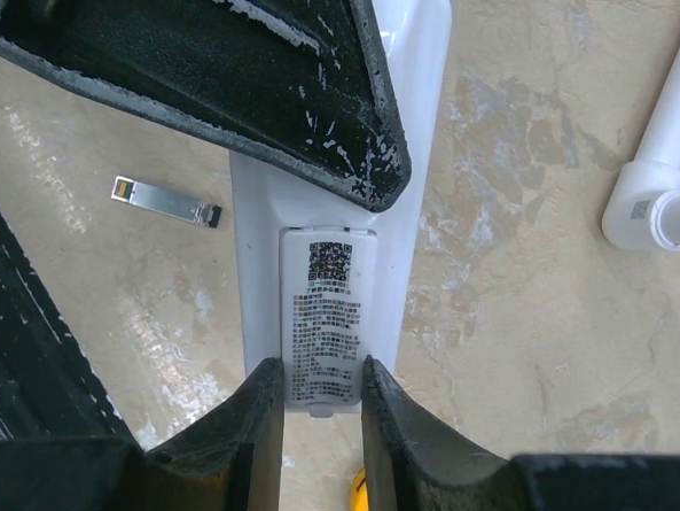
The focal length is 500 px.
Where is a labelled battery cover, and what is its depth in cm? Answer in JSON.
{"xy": [327, 258], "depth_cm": 12.5}
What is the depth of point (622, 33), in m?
0.297
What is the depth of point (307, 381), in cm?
14.4
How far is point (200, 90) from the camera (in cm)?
9.4
